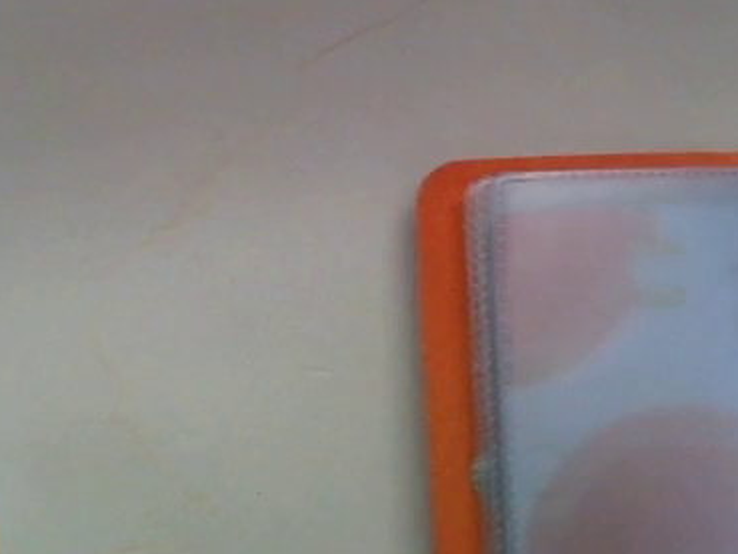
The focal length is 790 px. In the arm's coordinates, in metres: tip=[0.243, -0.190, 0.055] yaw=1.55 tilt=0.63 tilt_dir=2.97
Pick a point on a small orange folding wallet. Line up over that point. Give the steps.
Small orange folding wallet: at (661, 331)
Where the gripper would land: (354, 466)
Offset right in the image ≈ 0.056 m
Offset up in the image ≈ 0.022 m
Image right, in the arm's axes = (cos(yaw), sin(yaw)) = (cos(1.55), sin(1.55)) = (0.021, 1.000)
Image up, in the arm's axes = (-sin(yaw), cos(yaw)) = (-1.000, 0.021)
Move = offset right * image right + offset up * image up = 0.056 * (0.021, 1.000) + 0.022 * (-1.000, 0.021) = (-0.021, 0.056) m
Target = tip + move = (0.243, -0.190) + (-0.021, 0.056) = (0.222, -0.134) m
Distance to move = sqrt((-0.021)^2 + 0.056^2) = 0.060 m
Lined up before the move (within 0.02 m)? 0.060 >= 0.02, so no
